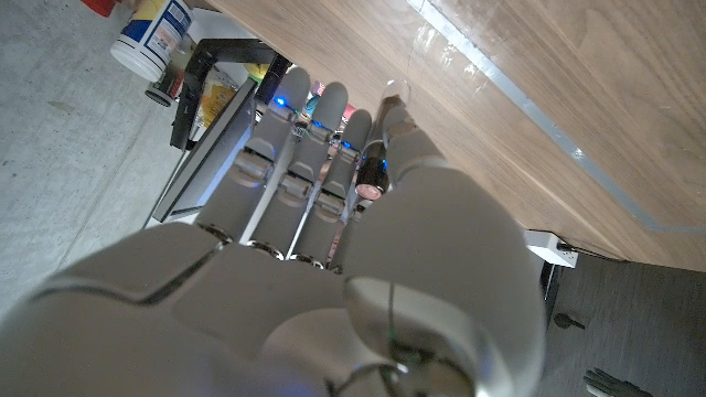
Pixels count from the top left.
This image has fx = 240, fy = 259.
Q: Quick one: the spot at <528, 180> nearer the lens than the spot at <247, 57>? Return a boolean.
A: true
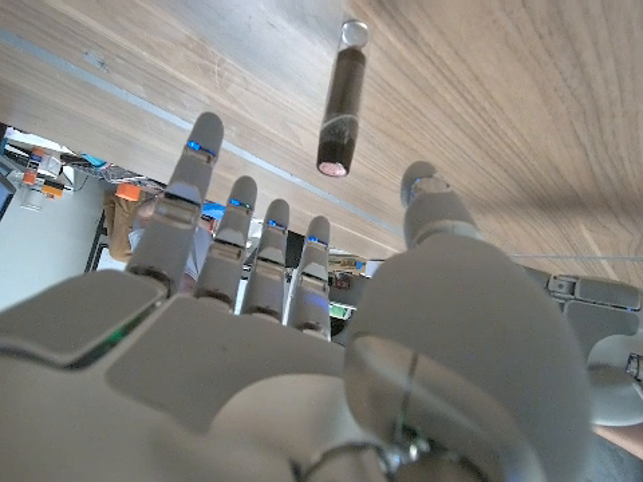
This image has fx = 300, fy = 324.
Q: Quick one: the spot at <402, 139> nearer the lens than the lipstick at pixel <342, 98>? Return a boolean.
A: false
